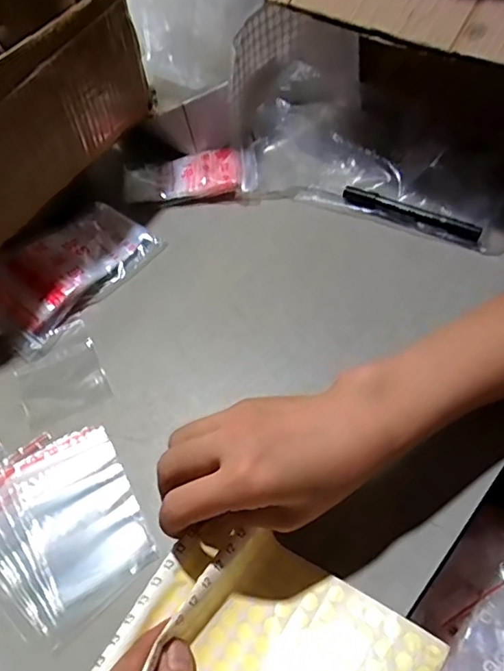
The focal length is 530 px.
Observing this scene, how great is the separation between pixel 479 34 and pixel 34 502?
0.489 m

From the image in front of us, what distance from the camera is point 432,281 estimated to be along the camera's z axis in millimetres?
495

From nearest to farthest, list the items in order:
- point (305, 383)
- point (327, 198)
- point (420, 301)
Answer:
point (305, 383), point (420, 301), point (327, 198)

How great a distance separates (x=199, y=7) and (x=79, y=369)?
0.358 metres

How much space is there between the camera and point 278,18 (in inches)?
21.67

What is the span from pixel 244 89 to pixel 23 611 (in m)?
0.509

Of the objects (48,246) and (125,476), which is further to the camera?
(48,246)

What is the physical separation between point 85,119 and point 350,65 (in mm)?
298

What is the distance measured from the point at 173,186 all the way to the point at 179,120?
69 millimetres

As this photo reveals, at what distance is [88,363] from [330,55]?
16.54 inches

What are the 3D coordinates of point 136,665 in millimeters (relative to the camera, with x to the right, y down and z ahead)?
(-59, 169, 271)

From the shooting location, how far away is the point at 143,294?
1.628 feet

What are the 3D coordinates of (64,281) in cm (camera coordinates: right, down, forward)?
(-16.9, -4.9, 47.5)

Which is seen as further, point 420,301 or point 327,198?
point 327,198

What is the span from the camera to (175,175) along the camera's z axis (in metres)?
0.551

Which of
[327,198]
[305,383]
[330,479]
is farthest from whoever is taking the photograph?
[327,198]

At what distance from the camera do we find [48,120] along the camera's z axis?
42.1cm

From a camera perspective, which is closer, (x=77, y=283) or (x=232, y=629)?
(x=232, y=629)

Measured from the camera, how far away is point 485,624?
1.386ft

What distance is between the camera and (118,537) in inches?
14.49

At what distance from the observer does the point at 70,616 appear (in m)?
0.342

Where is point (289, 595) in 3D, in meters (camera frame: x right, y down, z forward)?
(0.023, 0.163, 0.332)

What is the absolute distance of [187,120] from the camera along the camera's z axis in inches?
21.49
